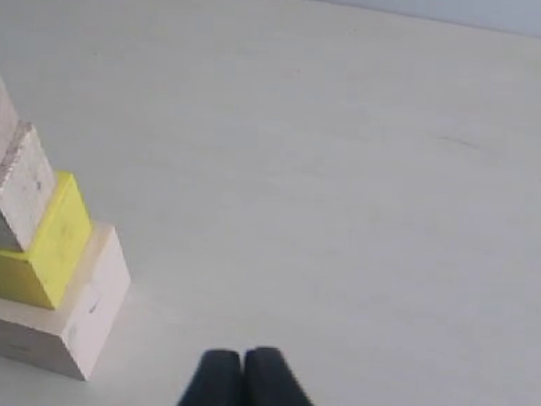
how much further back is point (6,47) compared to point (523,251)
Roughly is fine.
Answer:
12 centimetres
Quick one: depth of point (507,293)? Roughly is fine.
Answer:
51 centimetres
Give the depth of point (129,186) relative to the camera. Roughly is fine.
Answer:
56 centimetres
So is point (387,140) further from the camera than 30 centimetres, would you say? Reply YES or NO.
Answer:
YES
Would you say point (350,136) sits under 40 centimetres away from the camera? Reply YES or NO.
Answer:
NO
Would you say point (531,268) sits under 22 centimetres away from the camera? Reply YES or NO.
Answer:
NO
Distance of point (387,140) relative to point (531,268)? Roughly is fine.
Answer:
15 centimetres
